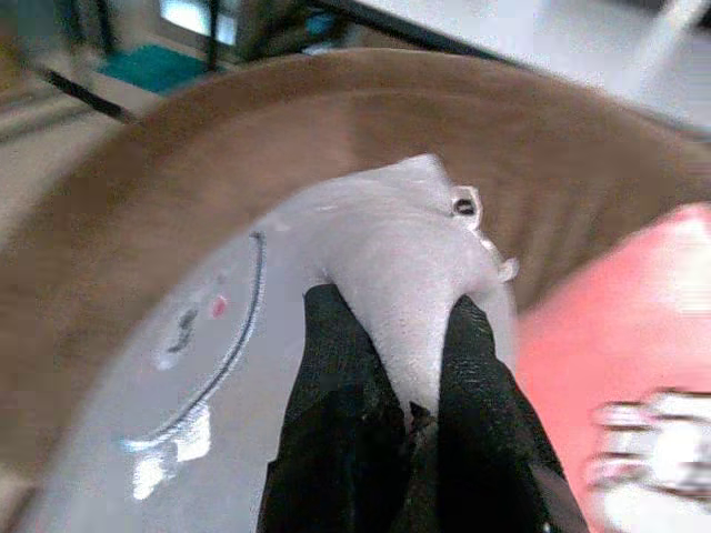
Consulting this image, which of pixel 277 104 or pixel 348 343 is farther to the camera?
pixel 277 104

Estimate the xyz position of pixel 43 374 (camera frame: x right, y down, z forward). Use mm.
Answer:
(-211, 77, 307)

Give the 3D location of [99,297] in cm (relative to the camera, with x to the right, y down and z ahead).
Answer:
(-18.2, 2.5, 32.0)

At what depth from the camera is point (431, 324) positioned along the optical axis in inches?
2.63

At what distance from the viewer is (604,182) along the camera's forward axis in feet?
1.414

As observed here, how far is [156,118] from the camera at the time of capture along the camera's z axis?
35.5cm

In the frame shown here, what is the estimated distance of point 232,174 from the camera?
0.373m

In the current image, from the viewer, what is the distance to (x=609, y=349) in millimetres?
254

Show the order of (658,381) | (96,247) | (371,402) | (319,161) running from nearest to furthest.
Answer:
1. (371,402)
2. (658,381)
3. (96,247)
4. (319,161)

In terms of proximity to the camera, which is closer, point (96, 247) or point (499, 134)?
point (96, 247)

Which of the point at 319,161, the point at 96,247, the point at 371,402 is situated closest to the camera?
the point at 371,402

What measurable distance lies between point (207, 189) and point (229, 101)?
3.16 inches

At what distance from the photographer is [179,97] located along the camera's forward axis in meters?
0.370

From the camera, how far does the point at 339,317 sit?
0.237 ft

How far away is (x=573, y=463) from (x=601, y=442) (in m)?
0.017

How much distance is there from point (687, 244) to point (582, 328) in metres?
0.103

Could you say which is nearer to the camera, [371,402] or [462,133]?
[371,402]

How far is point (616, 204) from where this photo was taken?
42.9 centimetres

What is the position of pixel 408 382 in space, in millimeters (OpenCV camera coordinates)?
(7, 17, 63)

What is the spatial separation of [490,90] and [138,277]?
0.360m

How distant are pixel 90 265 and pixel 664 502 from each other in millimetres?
352

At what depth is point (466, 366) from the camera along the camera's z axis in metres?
0.063

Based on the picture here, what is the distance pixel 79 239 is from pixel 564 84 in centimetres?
46.3
